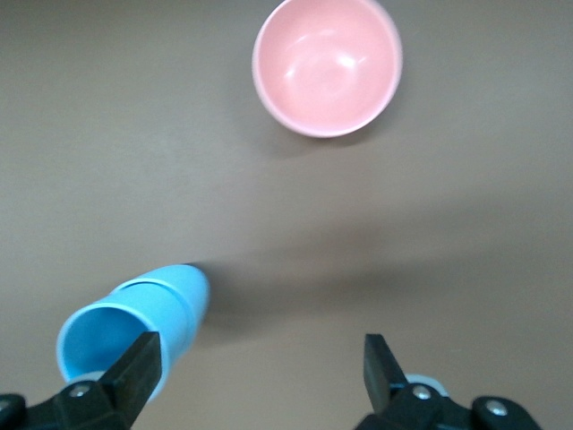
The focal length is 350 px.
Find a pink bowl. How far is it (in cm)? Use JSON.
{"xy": [327, 55], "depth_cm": 36.0}
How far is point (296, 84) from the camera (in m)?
0.36
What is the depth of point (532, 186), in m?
0.38
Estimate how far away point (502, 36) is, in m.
0.37
